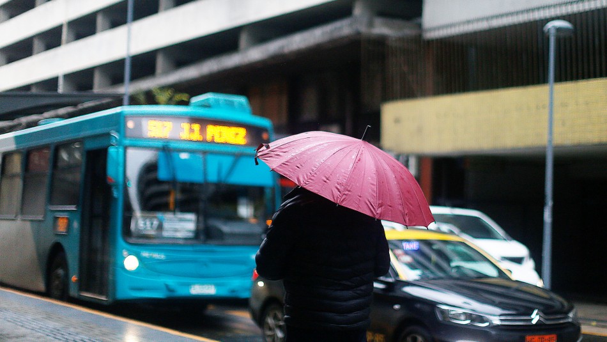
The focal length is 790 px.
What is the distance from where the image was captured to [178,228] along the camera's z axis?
400 inches

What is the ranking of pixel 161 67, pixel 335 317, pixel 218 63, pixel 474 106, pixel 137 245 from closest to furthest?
1. pixel 335 317
2. pixel 137 245
3. pixel 474 106
4. pixel 218 63
5. pixel 161 67

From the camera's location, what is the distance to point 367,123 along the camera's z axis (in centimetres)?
2402

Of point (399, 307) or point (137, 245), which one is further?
point (137, 245)

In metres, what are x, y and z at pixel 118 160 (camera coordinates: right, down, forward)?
(-2.37, -0.13, 10.08)

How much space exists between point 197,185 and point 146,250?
3.50 ft

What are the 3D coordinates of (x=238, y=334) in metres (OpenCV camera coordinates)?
(-0.83, 2.09, 10.05)

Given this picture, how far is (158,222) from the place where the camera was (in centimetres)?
1010

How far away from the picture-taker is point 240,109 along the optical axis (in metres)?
11.4

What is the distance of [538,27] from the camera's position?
62.4 feet

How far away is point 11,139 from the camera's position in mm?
13648

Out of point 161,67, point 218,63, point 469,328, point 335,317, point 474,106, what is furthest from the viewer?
point 161,67

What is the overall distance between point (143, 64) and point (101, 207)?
87.2 ft

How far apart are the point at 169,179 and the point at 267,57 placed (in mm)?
15776

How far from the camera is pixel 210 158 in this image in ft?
34.8

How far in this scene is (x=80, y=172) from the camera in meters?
11.2

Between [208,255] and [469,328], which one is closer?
[469,328]

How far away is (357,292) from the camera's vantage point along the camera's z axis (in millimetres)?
3986

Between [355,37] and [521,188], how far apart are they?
6.29 m

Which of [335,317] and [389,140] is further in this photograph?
[389,140]

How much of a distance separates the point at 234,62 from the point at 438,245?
19383mm

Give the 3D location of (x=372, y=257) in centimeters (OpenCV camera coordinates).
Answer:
(36, 45, 408)

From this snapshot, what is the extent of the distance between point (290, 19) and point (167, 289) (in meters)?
19.0
